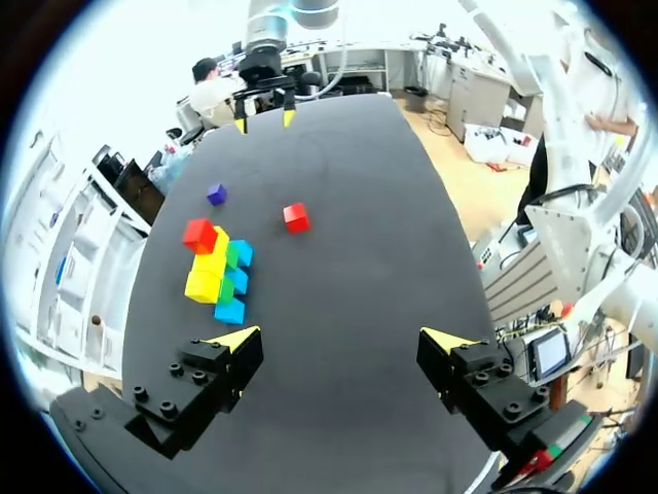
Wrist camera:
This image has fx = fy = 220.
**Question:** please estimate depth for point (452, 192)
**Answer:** Roughly 51.4 inches from the viewpoint.

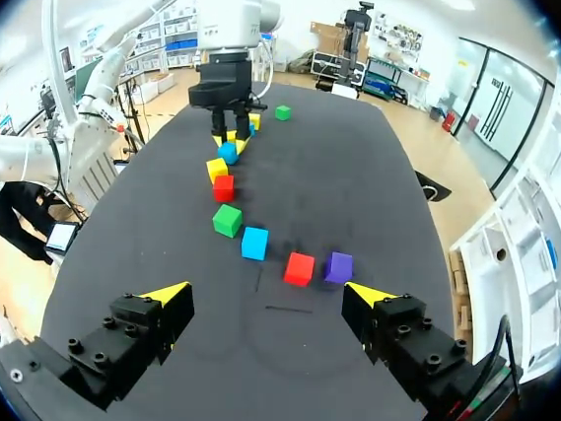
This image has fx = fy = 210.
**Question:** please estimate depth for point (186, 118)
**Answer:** Roughly 19.6 inches from the viewpoint.

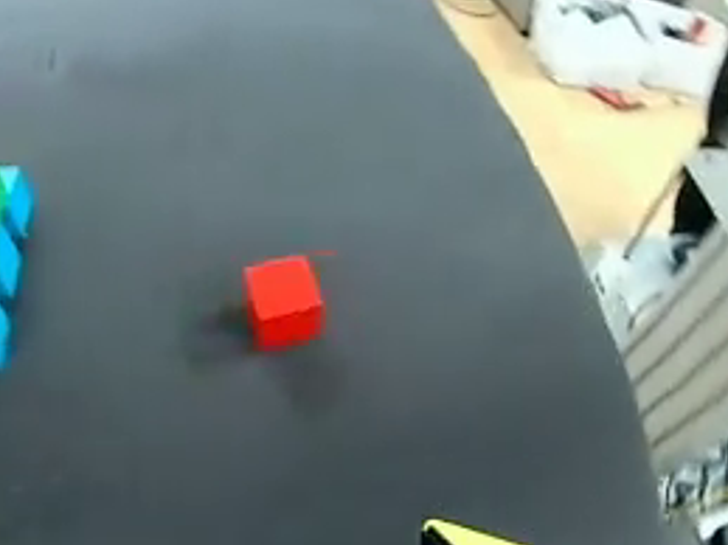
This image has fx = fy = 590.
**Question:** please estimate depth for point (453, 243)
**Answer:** Roughly 13.7 inches from the viewpoint.

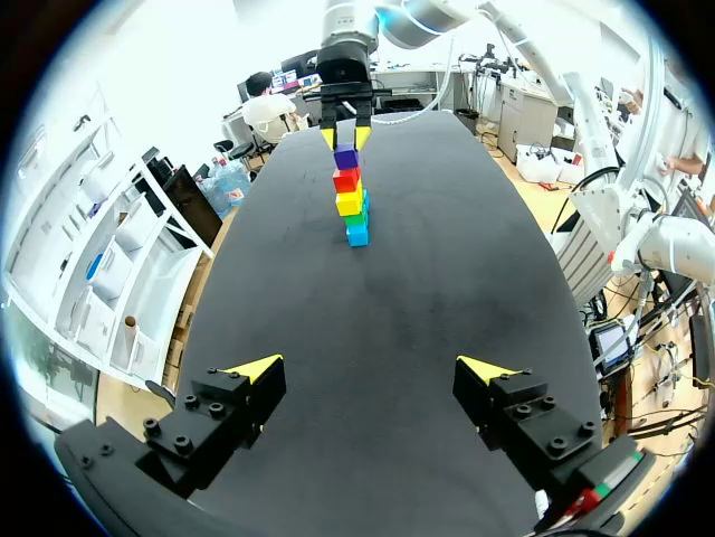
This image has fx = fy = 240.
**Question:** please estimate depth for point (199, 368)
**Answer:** Roughly 12.2 inches from the viewpoint.

